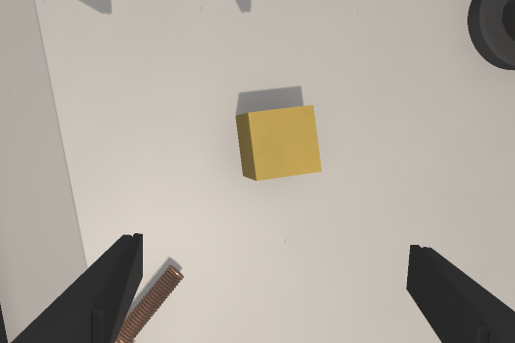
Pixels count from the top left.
Query: Can you confirm the jaws are lined up with the point at x=142, y=151 to within 4 centimeters?
Result: no
Query: Along the gripper's pointing direction, would the cube seen at x=278, y=143 lie beyond a 55 centimeters advance?
Result: no
Query: how much to move the arm left or right and up or down so it lines up with the bolt seen at x=147, y=309
[centimeters]
Result: left 8.2 centimeters; down 15.2 centimeters
Query: Is the point at x=468, y=60 positioned less than 20 centimeters from the arm's fingertips?
Result: no
Query: Should the hand be moved left or right to match up with the cube seen at x=278, y=143?
Result: right
Query: How far in the gripper's pointing direction does the bolt seen at x=147, y=309 lie beyond the fingertips in centimeters?
Result: about 24.9 centimeters
